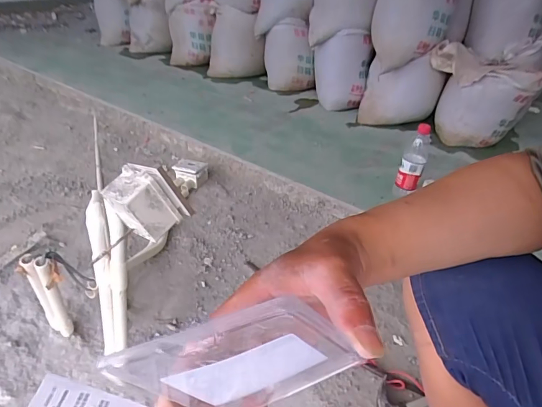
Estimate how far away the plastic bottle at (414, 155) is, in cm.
115.8
